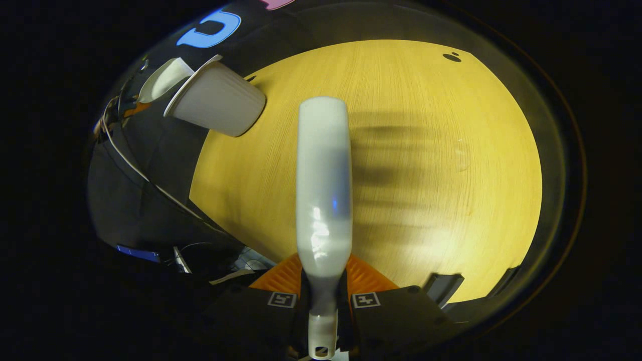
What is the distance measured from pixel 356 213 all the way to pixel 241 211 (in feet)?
0.955

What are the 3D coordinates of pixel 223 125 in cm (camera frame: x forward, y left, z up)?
(33.6, 25.9, 17.7)

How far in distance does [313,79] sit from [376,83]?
0.172 m

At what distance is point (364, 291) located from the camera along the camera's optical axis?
75 mm

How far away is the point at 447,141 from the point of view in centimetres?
18.5

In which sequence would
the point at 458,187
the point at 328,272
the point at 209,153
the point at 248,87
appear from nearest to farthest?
the point at 328,272, the point at 458,187, the point at 248,87, the point at 209,153

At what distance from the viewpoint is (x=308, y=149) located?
0.097 metres

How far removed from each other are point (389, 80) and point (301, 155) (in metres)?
0.301

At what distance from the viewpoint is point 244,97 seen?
31.1cm

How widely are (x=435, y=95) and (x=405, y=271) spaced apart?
13.72 inches

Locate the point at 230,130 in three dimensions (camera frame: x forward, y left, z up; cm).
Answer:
(37.3, 25.6, 17.1)

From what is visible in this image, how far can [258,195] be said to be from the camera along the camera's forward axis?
34.3 cm

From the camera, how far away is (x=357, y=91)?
26.9 cm

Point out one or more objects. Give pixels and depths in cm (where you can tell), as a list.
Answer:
- garbage bin (217, 100): 25.0 cm
- wooden desktop (426, 175): 19.7 cm
- dustpan (163, 77)
- small white broom (323, 185): 9.3 cm

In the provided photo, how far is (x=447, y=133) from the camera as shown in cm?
18.5

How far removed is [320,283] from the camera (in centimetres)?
8.9

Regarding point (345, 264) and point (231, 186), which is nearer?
point (345, 264)

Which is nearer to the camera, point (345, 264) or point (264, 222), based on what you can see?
point (345, 264)
